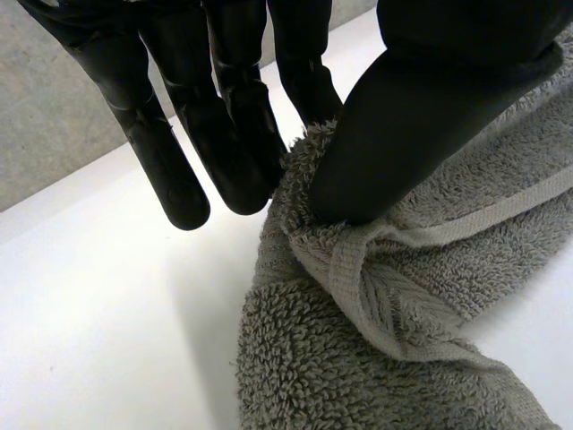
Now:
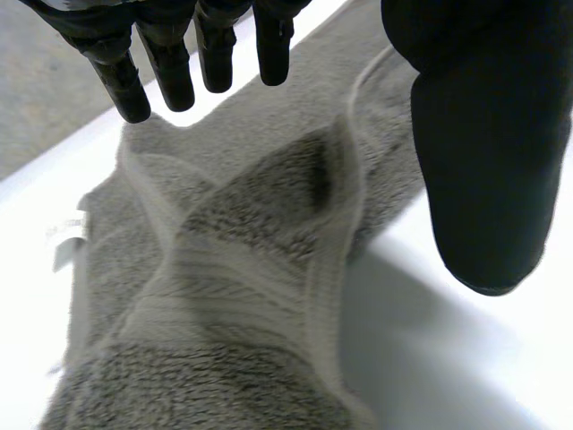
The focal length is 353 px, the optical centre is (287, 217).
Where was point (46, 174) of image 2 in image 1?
[82, 196]
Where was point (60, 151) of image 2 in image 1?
[98, 170]
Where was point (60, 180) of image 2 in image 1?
[100, 207]
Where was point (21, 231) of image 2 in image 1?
[53, 269]
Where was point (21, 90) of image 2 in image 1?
[64, 101]
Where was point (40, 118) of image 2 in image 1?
[80, 132]
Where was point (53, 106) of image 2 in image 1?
[95, 119]
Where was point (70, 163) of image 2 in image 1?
[110, 186]
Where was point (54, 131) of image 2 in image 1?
[92, 146]
